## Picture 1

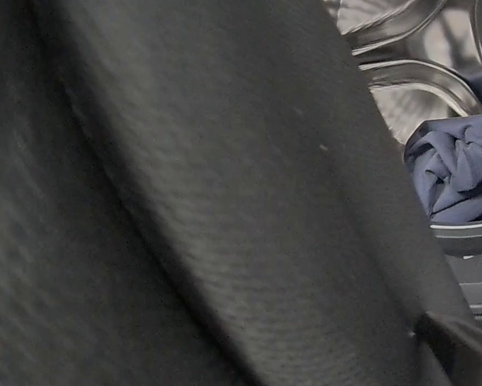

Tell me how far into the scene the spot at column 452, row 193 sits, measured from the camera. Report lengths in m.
0.247m
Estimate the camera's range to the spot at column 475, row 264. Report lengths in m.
0.158m
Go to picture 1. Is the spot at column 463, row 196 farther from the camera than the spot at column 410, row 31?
No
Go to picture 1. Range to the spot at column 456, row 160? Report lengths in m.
0.240m
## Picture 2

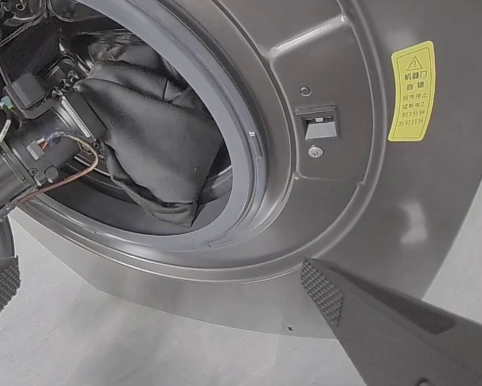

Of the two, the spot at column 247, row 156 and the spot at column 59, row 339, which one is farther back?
The spot at column 59, row 339
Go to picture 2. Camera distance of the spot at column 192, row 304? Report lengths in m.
0.497m
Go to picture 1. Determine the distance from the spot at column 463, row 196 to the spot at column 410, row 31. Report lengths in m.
0.235m
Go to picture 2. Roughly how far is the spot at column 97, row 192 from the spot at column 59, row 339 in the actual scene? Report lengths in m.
0.461m
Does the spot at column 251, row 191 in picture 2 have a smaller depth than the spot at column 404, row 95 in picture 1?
Yes
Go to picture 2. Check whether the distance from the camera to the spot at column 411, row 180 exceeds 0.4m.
No
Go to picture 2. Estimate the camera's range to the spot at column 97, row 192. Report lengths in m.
0.376m
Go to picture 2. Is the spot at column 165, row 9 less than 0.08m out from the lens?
No
